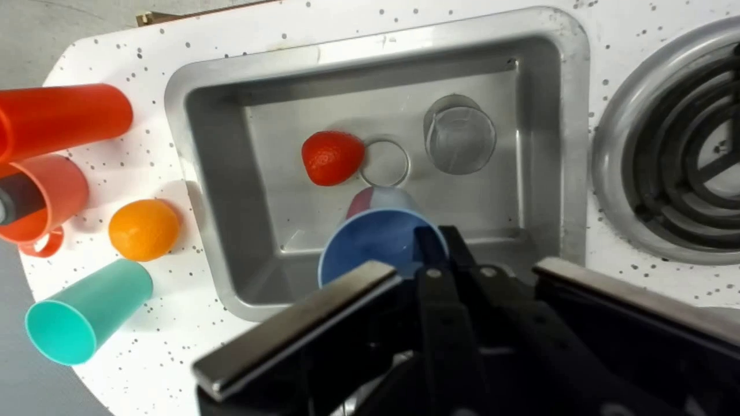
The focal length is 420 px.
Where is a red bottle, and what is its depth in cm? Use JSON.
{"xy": [64, 118], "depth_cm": 23.1}
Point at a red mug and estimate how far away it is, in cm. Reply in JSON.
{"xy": [64, 188], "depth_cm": 28.0}
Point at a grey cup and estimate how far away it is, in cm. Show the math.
Position in the image: (460, 138)
Endpoints: (424, 136), (495, 131)
Size in pixels = sqrt((495 - 424)**2 + (136 - 131)**2) = 71 px
Actual size ~ 4.1 cm
Distance from the camera = focal length * actual size / size in pixels = 420 * 4.1 / 71 = 24.3 cm
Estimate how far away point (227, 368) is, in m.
0.09
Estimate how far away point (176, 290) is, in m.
0.32
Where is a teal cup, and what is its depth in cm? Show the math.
Position in the image: (93, 309)
Endpoints: (76, 282), (107, 340)
Size in pixels = sqrt((107 - 76)**2 + (340 - 282)**2) = 66 px
Actual size ~ 4.4 cm
Distance from the camera = focal length * actual size / size in pixels = 420 * 4.4 / 66 = 28.0 cm
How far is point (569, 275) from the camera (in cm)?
12.0
